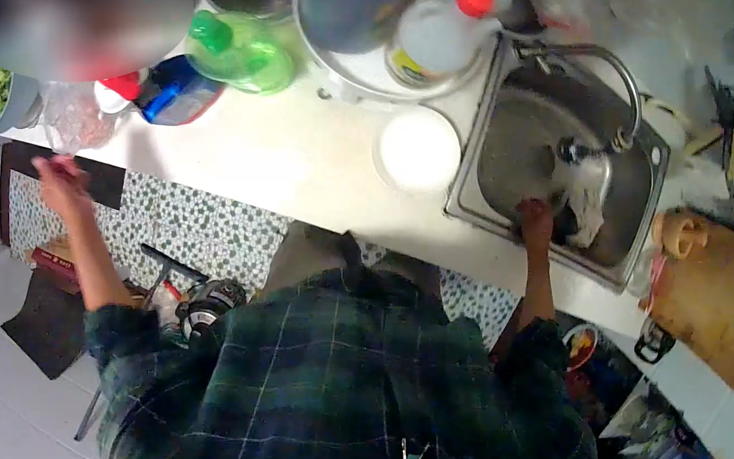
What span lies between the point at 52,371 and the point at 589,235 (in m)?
1.821

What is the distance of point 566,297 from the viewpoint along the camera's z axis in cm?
68.2

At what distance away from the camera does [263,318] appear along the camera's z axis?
1.072ft

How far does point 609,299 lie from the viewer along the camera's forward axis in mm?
668

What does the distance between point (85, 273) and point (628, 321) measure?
111.3cm

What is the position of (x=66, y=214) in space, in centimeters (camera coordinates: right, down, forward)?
(-39.3, -3.0, 32.3)

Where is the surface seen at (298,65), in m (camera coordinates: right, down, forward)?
(-0.101, -0.268, 0.501)

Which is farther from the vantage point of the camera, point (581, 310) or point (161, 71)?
point (581, 310)

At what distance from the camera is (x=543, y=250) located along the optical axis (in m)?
0.567

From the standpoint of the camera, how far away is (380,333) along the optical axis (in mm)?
316

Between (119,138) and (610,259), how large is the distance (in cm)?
120.0

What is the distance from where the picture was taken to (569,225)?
781mm

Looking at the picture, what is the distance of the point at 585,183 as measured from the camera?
30.84 inches

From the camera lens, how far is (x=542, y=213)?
1.890 feet

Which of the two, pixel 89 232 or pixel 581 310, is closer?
pixel 89 232

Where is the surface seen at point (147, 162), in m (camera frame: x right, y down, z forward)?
(-0.408, -0.137, 0.542)

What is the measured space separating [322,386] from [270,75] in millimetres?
464

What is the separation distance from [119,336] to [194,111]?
0.363 metres

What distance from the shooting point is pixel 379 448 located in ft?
0.629

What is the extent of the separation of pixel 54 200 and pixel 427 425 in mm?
512
